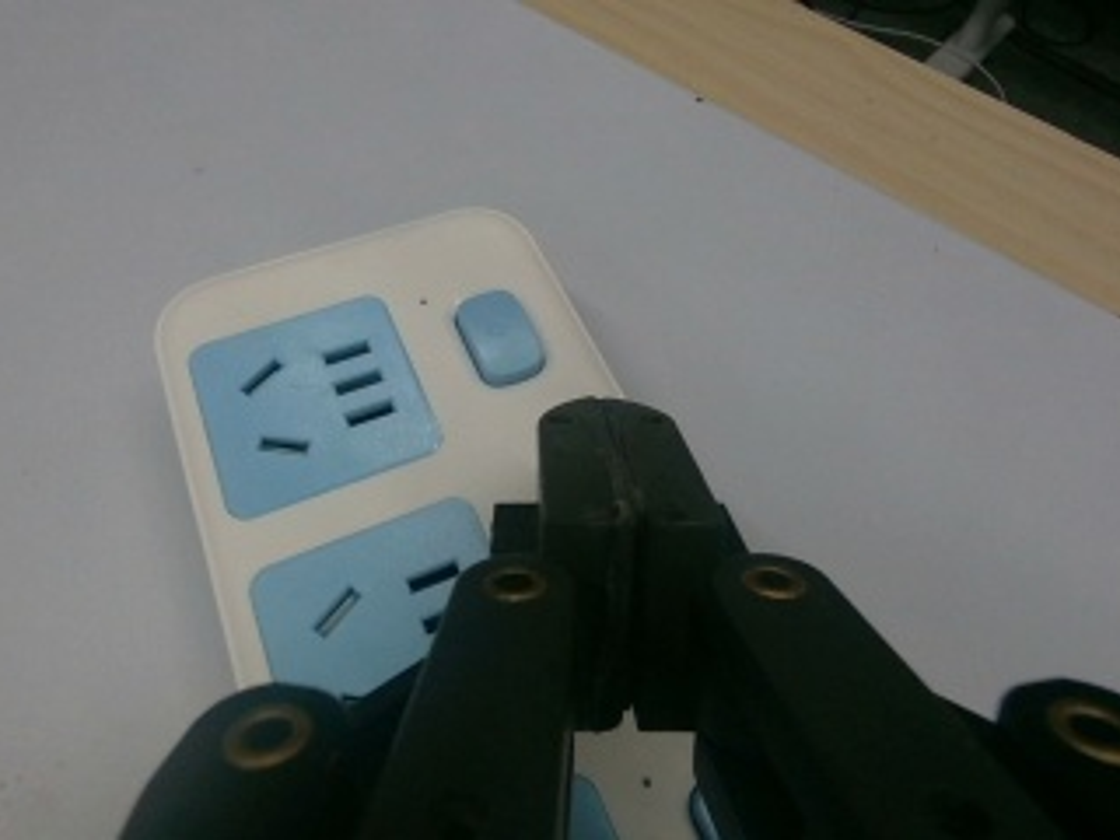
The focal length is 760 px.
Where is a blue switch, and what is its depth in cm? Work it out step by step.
Position in the image: (502, 341)
Opposite edges: (471, 352), (531, 323)
Span in pixels = √((531 - 471)² + (352 - 323)²) = 67 px
Real span ≈ 1.2 cm
Distance from the camera = focal length × real span / span in pixels = 760 × 1.2 / 67 = 13.6 cm
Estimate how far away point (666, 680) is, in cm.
7.8
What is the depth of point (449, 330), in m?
0.132
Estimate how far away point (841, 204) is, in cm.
19.7
